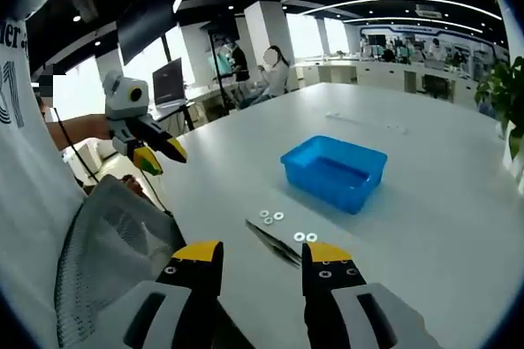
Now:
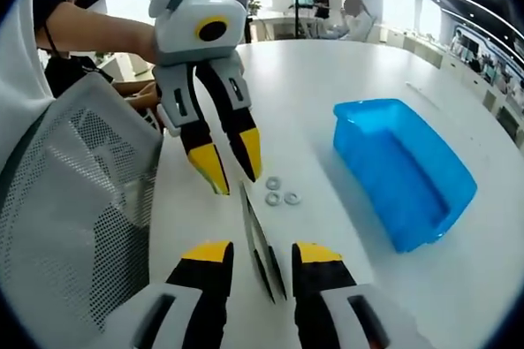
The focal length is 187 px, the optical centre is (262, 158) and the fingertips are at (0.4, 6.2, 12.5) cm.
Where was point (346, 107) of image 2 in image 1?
[288, 155]
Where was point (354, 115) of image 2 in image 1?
[295, 158]
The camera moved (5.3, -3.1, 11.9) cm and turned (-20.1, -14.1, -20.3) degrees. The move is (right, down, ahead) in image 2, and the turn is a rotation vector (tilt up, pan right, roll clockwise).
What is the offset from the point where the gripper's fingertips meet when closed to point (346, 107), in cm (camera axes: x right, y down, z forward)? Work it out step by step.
Match in image 1: (288, 155)
Lens distortion: small
Without the rotation = (288, 155) rotated by (20.1, 14.1, 20.3) degrees = (352, 104)
Shift in x = 352 − 346 = 6 px, too small to triangulate
Depth by eye ≈ 18.8 cm
Right of the camera ≈ 9.4 cm
Down from the camera ≈ -5.7 cm
From the fingertips = (right, down, depth) − fingertips = (9.4, -5.7, 18.8) − (0.4, 6.2, 12.5) = (9.0, -11.9, 6.3) cm
Would the fingertips close on that exact spot? no
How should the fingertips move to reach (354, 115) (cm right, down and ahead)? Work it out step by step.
Match in image 1: (295, 158)
Lens distortion: too large to triangulate
Depth by eye ≈ 19.7 cm
Right of the camera ≈ 10.8 cm
Down from the camera ≈ -5.1 cm
From the fingertips = (right, down, depth) − fingertips = (10.8, -5.1, 19.7) − (0.4, 6.2, 12.5) = (10.4, -11.3, 7.2) cm
Would the fingertips close on that exact spot? no
